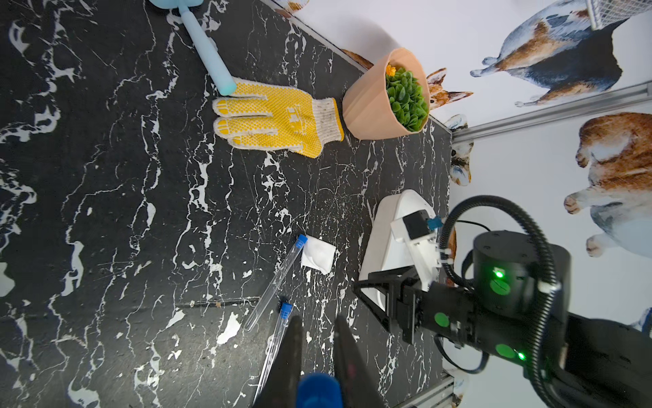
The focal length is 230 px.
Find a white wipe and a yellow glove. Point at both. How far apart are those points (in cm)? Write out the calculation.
White wipe: at (318, 254), depth ≈ 41.2 cm
Yellow glove: at (272, 118), depth ≈ 35.6 cm
Offset across the image ≈ 22.2 cm
Depth offset = 41.2 − 35.6 = 5.6 cm
Total distance = √(offset across the image² + depth offset²) = √(22.2² + 5.6²) = 22.9 cm
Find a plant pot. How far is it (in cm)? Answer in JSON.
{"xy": [372, 122], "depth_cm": 40.6}
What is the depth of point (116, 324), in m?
0.257
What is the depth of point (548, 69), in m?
0.502
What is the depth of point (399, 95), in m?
0.382
